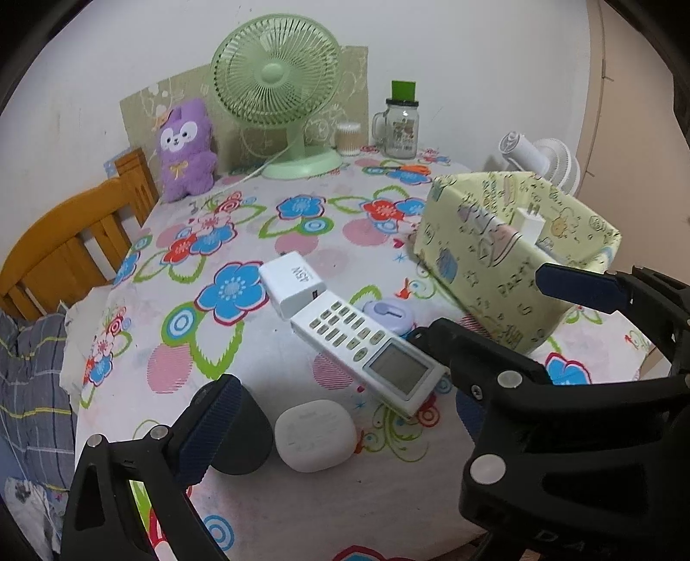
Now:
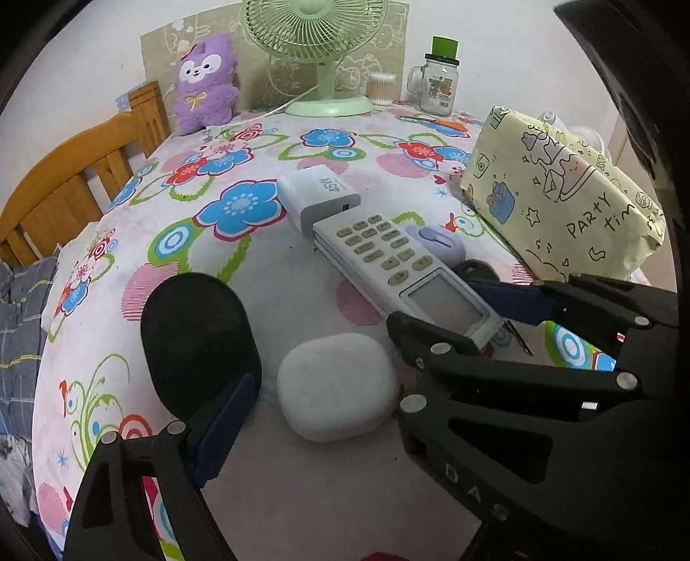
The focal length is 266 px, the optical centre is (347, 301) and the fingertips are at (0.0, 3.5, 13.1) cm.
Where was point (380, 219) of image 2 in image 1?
[340, 305]
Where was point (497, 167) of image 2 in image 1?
[441, 235]
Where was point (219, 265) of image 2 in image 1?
[223, 348]
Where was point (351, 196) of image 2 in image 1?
[318, 284]
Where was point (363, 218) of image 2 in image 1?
[327, 306]
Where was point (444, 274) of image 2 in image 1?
[395, 342]
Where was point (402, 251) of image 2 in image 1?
[360, 331]
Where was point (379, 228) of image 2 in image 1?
[341, 313]
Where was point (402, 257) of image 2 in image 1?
[361, 336]
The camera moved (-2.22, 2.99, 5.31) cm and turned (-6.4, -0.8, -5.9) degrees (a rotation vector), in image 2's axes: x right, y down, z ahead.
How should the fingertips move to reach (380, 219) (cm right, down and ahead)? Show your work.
Same point in image 1: (340, 305)
Lens distortion: small
Corrected for the turn = (340, 305) rotated by (6.4, 0.8, 5.9) degrees = (345, 275)
Parallax in y = 275 - 219 = 56 px
Pixels from centre = 275 - 301 = -26 px
Depth = (focal length * move down - pixels from centre * move ahead) / parallax = (266 * 2.99 - (-26) * 5.31) / 56 = (795.34 - (-138.06)) / 56 = 933.4 / 56 = 16.7 cm
Right of the camera ≈ 2.1 cm
Down from the camera ≈ -5.3 cm
From the fingertips = (right, down, depth) - fingertips = (2.1, -5.3, 16.7) - (0.0, 3.5, 13.1) = (2.1, -8.8, 3.6) cm
Is that point where the fingertips would close? no
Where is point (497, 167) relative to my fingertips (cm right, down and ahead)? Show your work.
Same point in image 1: (441, 235)
Lens distortion: too large to triangulate
Depth ≈ 16.5 cm
Right of the camera ≈ 11.8 cm
Down from the camera ≈ -10.5 cm
From the fingertips = (right, down, depth) - fingertips = (11.8, -10.5, 16.5) - (0.0, 3.5, 13.1) = (11.8, -14.0, 3.4) cm
Is that point where the fingertips would close? no
